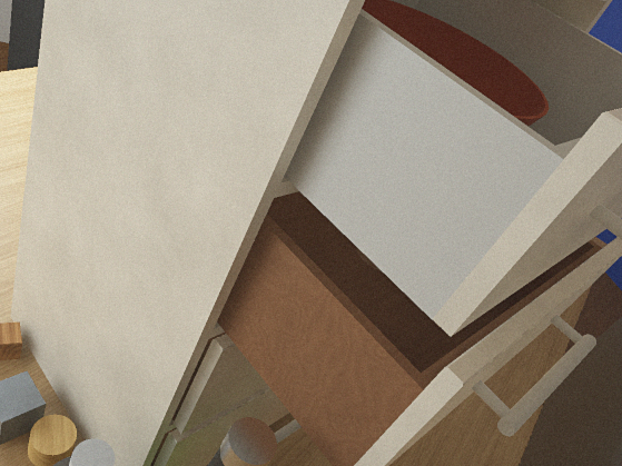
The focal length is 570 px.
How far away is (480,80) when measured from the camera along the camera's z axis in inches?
20.40

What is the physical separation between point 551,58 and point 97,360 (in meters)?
0.487

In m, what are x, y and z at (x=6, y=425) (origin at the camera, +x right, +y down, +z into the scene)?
(-0.297, 0.188, 0.532)

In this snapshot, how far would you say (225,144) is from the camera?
33.3cm

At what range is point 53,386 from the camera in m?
0.613

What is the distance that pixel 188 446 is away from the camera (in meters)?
0.519

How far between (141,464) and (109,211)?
0.775 feet

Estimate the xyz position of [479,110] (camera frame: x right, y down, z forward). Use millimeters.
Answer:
(71, -52, 250)

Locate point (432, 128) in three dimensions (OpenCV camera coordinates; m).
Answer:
(0.055, -0.048, 0.265)

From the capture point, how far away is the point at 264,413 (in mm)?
623

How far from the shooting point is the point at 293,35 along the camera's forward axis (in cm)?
28.2

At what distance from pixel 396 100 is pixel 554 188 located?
0.082 m

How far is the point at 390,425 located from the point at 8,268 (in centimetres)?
58.6

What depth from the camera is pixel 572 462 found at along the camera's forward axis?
1.123m

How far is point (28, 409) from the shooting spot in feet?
1.783

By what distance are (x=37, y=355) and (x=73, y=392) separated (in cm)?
8.6

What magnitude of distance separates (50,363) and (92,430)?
95 mm

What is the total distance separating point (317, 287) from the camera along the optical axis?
0.336 m
